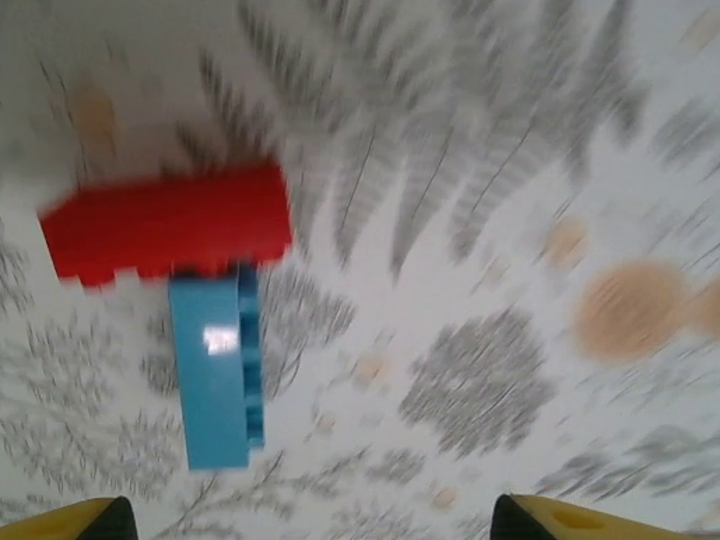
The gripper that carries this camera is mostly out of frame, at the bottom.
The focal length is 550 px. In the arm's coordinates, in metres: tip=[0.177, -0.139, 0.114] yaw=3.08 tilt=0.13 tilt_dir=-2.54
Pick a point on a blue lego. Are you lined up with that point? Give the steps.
Blue lego: at (216, 314)
Going straight down, the gripper lands at: (279, 317)
Error right in the image: about -0.019 m
Error up in the image: about 0.014 m
Image right, in the arm's axes = (cos(yaw), sin(yaw)) = (cos(3.08), sin(3.08)) = (-0.998, 0.062)
Image up, in the arm's axes = (-sin(yaw), cos(yaw)) = (-0.062, -0.998)
Move = error right * image right + error up * image up = -0.019 * (-0.998, 0.062) + 0.014 * (-0.062, -0.998) = (0.018, -0.015) m
New position = tip + move = (0.177, -0.139) + (0.018, -0.015) = (0.195, -0.154) m
Distance to move = sqrt(0.018^2 + (-0.015)^2) = 0.023 m
Lined up (within 0.02 m)? 0.023 >= 0.02, so no
